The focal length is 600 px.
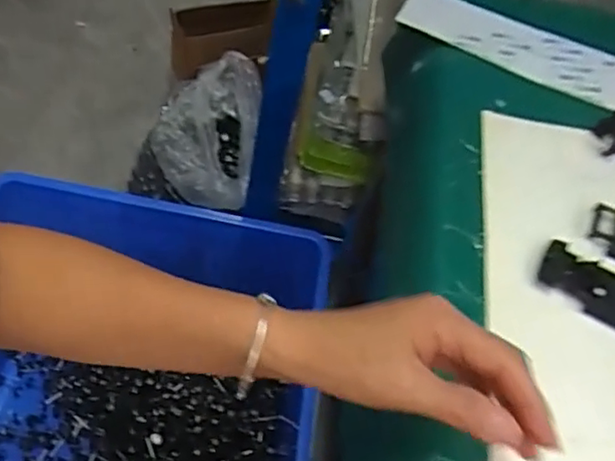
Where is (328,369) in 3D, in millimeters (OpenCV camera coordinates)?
(10, 74, 324)

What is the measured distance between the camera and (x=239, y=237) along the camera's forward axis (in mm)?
1014

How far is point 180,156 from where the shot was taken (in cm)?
116.1

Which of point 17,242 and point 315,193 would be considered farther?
point 315,193

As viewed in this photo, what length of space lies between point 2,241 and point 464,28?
478mm

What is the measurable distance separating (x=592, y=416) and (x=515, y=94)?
0.986 ft

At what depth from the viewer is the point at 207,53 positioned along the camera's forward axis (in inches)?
58.12

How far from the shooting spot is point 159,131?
1.182 meters

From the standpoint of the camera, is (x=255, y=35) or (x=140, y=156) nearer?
(x=140, y=156)

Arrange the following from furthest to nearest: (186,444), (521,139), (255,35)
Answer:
(255,35), (186,444), (521,139)

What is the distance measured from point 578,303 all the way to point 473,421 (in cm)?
18.5

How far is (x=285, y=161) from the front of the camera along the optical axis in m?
0.981

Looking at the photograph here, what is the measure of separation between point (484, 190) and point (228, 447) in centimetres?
69.8

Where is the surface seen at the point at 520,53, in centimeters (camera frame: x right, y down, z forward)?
(19.9, -16.9, 62.2)

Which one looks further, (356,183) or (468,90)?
(356,183)

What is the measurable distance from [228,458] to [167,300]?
0.747 metres

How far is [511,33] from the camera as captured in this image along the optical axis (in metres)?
0.630

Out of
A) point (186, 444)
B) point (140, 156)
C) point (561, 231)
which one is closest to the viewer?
point (561, 231)

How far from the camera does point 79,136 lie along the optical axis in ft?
4.873

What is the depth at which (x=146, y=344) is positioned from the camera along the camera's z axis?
353mm

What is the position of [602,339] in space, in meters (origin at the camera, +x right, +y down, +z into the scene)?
(0.198, 0.075, 0.446)

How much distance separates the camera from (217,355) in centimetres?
35.4

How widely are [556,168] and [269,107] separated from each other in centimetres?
50.1
